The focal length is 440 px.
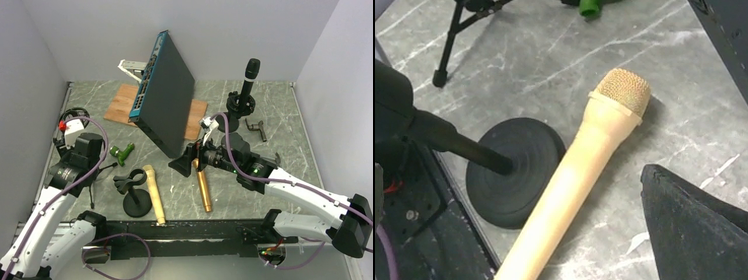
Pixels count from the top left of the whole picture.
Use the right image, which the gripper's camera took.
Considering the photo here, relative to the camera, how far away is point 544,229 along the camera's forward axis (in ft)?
1.217

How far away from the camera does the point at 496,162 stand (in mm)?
396

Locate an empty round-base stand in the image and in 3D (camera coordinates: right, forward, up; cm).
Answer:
(514, 171), at (-4.6, 41.8, -2.9)

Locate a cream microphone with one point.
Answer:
(567, 186)

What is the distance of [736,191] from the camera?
1.124 ft

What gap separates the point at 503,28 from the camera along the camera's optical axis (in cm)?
50.9

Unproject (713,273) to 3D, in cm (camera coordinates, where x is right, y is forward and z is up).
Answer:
(3.1, 9.5, -2.8)

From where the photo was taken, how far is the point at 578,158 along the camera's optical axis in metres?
0.370

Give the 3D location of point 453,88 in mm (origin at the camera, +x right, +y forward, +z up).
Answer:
(-130, 515, 61)

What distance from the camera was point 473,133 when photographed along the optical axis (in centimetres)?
47.8

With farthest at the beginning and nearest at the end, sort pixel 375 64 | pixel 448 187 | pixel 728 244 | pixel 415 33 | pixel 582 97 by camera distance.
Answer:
pixel 415 33 → pixel 448 187 → pixel 582 97 → pixel 375 64 → pixel 728 244

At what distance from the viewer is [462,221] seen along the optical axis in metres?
0.445

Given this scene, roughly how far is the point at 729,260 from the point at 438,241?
404 mm

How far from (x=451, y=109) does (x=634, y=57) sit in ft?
0.719

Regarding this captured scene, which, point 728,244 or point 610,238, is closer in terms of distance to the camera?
point 728,244

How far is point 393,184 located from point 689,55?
1.119 feet

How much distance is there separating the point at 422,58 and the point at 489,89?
0.444ft

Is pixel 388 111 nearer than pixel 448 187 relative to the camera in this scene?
Yes

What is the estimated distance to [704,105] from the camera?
1.225 ft
